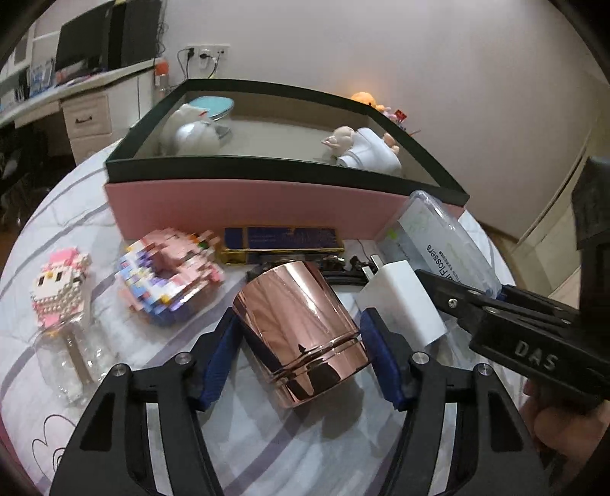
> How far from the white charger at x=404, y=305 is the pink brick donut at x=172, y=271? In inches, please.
My estimate is 4.7 inches.
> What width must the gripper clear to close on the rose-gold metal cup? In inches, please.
It measures about 1.7 inches.
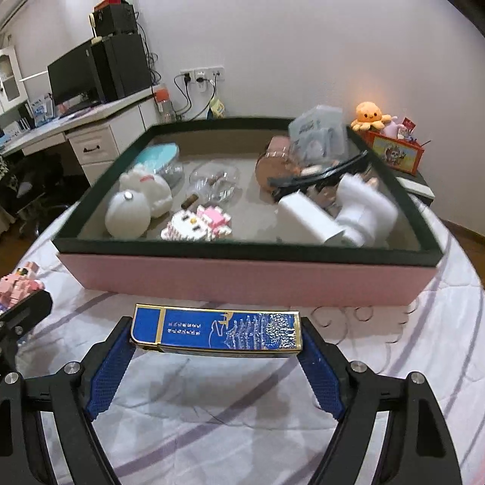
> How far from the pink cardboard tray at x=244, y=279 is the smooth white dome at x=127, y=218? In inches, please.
My estimate is 4.4 inches.
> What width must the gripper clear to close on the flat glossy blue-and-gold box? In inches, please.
It measures about 0.8 inches.
